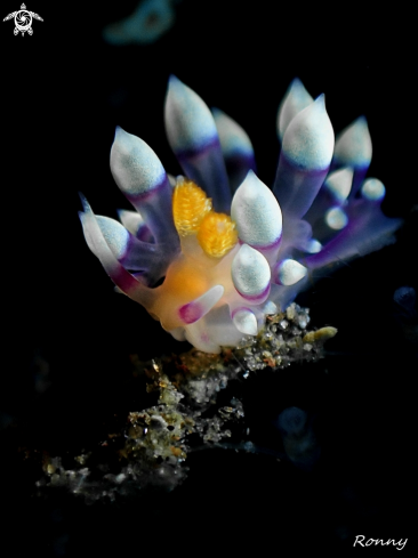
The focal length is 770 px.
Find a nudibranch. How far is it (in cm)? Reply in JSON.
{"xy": [235, 216], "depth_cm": 2.5}
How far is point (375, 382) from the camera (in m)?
0.025
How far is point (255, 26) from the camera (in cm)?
3.5
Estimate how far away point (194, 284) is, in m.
0.027
